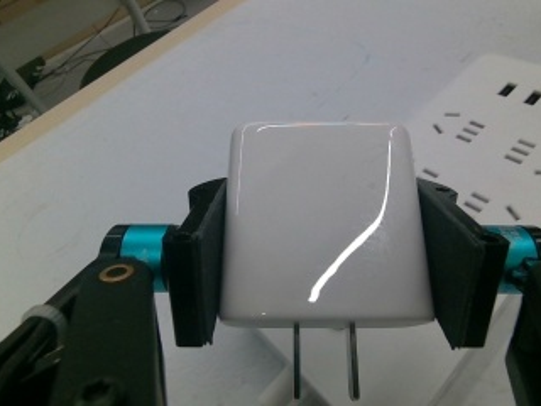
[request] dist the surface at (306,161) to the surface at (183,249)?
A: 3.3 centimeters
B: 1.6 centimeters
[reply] A
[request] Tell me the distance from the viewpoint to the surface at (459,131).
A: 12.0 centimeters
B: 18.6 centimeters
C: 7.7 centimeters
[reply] B
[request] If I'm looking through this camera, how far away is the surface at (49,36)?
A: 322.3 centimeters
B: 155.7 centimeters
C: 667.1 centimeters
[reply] B
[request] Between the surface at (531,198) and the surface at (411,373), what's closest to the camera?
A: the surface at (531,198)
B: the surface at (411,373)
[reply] B
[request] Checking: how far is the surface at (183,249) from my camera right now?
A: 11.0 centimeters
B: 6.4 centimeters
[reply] B
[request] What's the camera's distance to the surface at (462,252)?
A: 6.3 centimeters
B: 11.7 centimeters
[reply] A
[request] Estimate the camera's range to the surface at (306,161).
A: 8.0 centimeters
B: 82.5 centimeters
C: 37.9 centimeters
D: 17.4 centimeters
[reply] A
